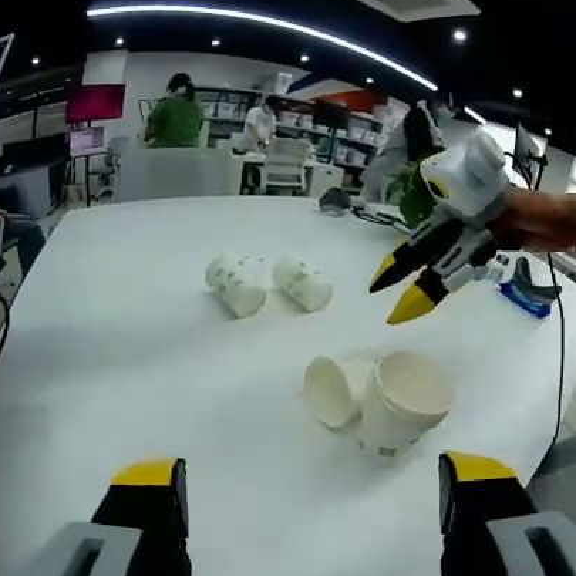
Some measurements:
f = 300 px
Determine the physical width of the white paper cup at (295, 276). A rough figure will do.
61 mm.
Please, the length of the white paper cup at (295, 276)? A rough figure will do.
105 mm.
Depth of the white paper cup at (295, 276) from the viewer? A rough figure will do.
471 mm.
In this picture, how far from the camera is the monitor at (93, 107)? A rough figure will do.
1546 mm.
